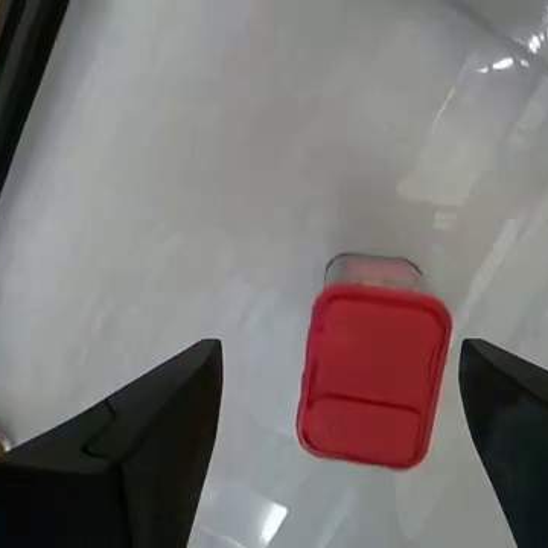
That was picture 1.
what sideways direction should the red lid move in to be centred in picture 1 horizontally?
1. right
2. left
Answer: 2
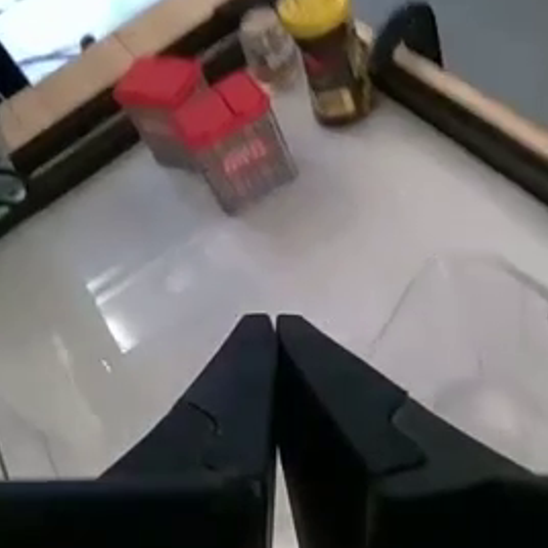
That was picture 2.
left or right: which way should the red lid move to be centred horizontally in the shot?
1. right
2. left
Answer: 1
